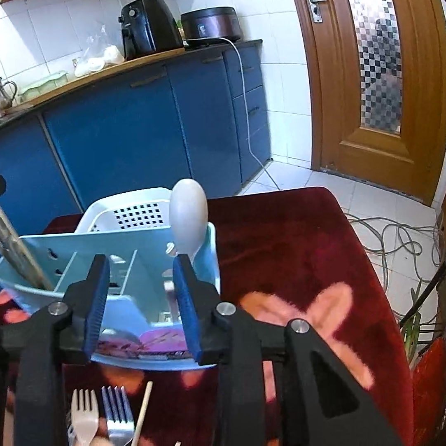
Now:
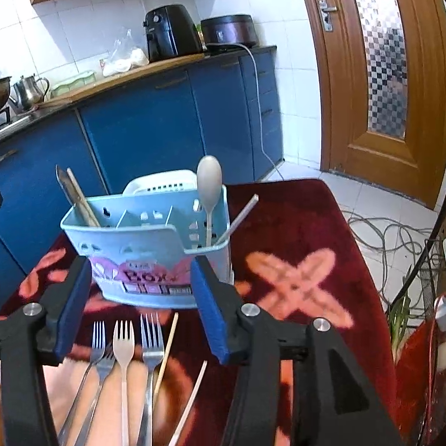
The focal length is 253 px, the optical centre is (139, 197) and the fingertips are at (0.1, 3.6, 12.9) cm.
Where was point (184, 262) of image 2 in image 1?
[151, 333]
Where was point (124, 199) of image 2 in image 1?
[76, 238]
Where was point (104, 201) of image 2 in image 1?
[50, 240]
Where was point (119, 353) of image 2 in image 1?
[79, 429]
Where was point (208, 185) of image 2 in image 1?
[185, 224]
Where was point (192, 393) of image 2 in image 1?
out of view
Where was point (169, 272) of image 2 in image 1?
[134, 342]
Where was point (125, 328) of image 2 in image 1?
[86, 398]
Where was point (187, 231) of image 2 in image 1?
[160, 279]
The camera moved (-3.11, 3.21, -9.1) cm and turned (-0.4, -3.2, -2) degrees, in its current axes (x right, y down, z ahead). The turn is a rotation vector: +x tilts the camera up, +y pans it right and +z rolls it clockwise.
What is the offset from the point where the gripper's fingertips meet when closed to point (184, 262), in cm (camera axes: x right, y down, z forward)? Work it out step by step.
Same point in image 1: (151, 333)
Lens distortion: too large to triangulate
Depth ≈ 25.7 cm
Right of the camera ≈ 4.7 cm
Down from the camera ≈ 6.8 cm
Offset = (right, down, depth) − fingertips = (4.7, 6.8, 25.7) − (0.1, 3.6, 12.9) = (4.6, 3.2, 12.8) cm
Would closing now pinch that exact spot? no
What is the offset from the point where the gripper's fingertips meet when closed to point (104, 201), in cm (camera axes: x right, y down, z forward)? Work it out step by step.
Same point in image 1: (50, 240)
Lens distortion: too large to triangulate
Depth ≈ 32.7 cm
Right of the camera = (x − centre x) × depth ÷ focal length = (104 − 139) × 32.7 ÷ 253 = -4.5 cm
Down from the camera = (y − centre y) × depth ÷ focal length = (201 − 197) × 32.7 ÷ 253 = 0.5 cm
Offset = (right, down, depth) − fingertips = (-4.5, 0.5, 32.7) − (0.1, 3.6, 12.9) = (-4.6, -3.1, 19.8) cm
Would closing now pinch that exact spot? no
